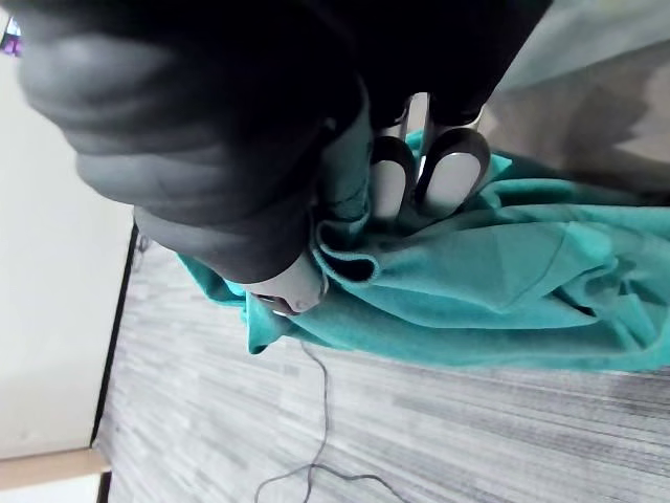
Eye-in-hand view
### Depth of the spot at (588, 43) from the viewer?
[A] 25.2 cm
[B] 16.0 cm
[B] 16.0 cm

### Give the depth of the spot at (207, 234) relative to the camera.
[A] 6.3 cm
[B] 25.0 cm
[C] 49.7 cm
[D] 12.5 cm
[A] 6.3 cm

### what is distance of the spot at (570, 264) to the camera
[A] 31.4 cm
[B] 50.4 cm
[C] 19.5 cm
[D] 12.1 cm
[D] 12.1 cm

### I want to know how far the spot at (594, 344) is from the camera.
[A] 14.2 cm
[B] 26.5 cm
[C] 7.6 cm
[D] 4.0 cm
[A] 14.2 cm

